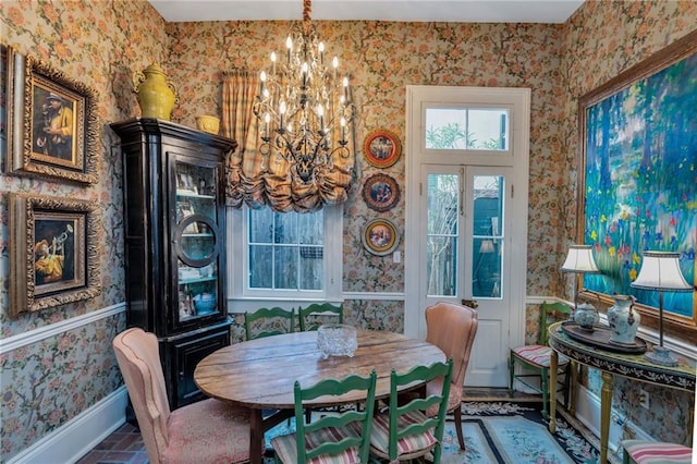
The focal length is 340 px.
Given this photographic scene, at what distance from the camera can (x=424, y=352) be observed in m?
2.06

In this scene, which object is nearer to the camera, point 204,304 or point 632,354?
point 632,354

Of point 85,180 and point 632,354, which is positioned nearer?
point 632,354

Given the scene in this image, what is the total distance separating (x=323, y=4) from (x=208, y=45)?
116cm

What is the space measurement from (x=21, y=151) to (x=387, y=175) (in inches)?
97.9

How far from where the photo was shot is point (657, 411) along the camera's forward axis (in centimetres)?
203

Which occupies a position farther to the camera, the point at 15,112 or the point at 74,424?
the point at 74,424

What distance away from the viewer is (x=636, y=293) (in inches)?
86.7

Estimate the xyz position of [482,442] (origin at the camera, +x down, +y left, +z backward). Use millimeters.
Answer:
(1474, -941, -2369)

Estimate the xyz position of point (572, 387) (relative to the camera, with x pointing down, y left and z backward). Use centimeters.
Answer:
(125, -181, -274)

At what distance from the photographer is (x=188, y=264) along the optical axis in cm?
267

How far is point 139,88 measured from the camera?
2525 millimetres

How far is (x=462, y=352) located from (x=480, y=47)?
2.68 meters

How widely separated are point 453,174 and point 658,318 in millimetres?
1758

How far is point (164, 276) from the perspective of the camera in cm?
251

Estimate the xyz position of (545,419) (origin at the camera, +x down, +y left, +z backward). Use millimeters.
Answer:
(1477, -1545, -2662)

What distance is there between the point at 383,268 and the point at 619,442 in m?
2.03

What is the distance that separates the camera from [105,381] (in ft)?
8.08

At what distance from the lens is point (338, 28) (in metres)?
3.11

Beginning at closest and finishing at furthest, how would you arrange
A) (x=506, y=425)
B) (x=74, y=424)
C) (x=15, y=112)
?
(x=15, y=112) < (x=74, y=424) < (x=506, y=425)

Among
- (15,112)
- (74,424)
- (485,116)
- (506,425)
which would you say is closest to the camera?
(15,112)

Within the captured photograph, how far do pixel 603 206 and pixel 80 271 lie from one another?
12.0 feet

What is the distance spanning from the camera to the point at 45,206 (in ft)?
6.32
